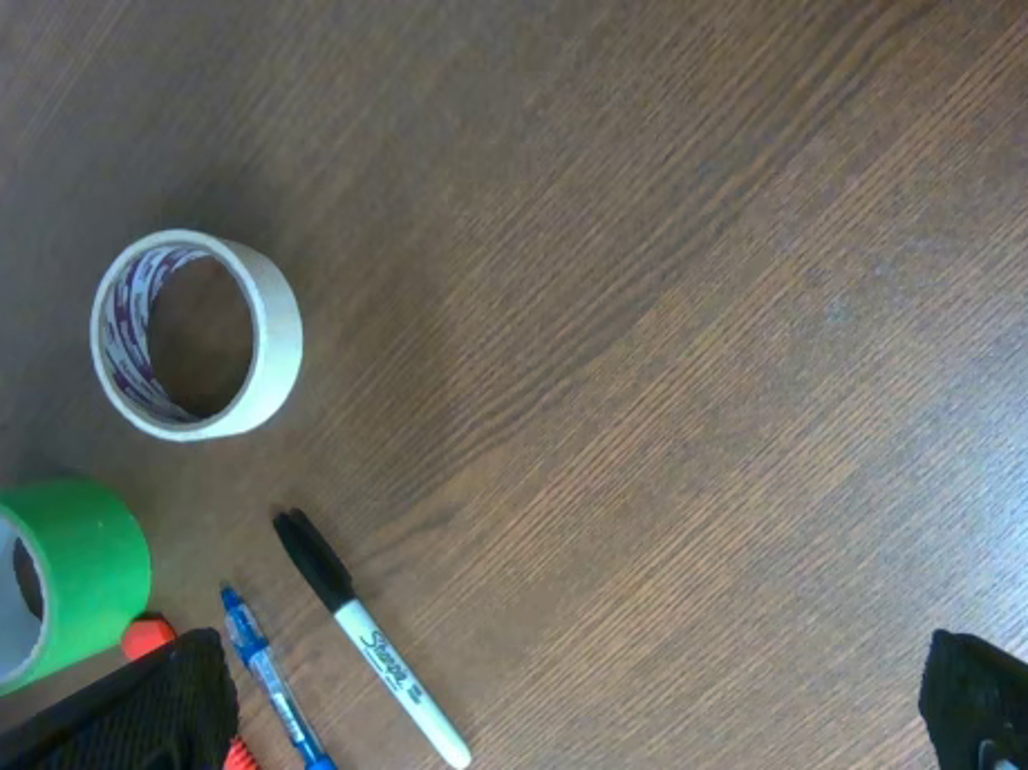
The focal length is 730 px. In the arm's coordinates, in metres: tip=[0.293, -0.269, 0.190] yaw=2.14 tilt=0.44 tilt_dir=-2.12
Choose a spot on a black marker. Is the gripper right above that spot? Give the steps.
Black marker: pixel (372, 639)
Spot straight below the gripper: (690, 471)
Error right in the picture ≈ -0.136 m
Error up in the picture ≈ -0.077 m
Picture right, in the arm's axes = (cos(yaw), sin(yaw)) = (cos(2.14), sin(2.14)) = (-0.539, 0.842)
Picture up, in the arm's axes = (-sin(yaw), cos(yaw)) = (-0.842, -0.539)
Move = error right × picture right + error up × picture up = -0.136 × (-0.539, 0.842) + (-0.077) × (-0.842, -0.539) = (0.138, -0.073) m
New position = tip + move = (0.293, -0.269) + (0.138, -0.073) = (0.431, -0.342) m
Length of the move = √(0.138² + (-0.073)²) = 0.156 m
Lined up (within 0.02 m)? 0.156 ≥ 0.02, so no
